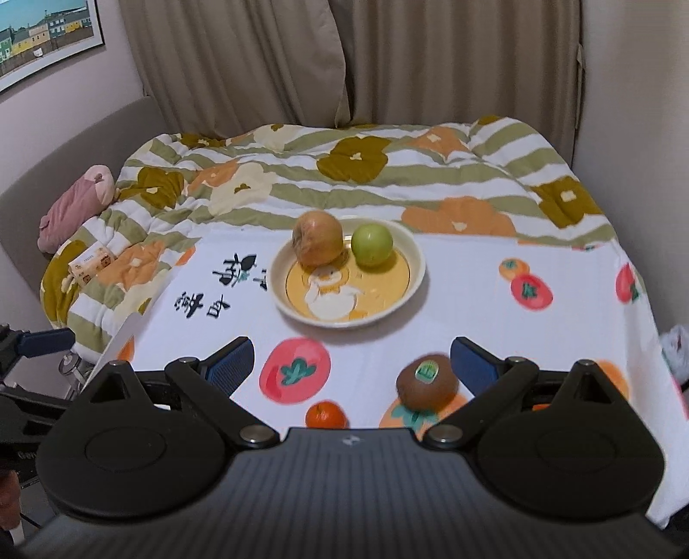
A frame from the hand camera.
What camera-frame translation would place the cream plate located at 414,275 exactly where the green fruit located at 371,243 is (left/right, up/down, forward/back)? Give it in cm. Left 5.2 cm, up 4.1 cm, forward 1.1 cm
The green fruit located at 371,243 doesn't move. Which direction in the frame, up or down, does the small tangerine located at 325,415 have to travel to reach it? Up
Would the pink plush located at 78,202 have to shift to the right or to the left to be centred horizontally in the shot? Right
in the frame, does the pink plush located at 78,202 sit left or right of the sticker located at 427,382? Left
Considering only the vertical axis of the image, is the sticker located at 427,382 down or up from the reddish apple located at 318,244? Down
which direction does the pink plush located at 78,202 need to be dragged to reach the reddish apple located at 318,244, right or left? Right
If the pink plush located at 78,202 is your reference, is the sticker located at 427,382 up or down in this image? Down
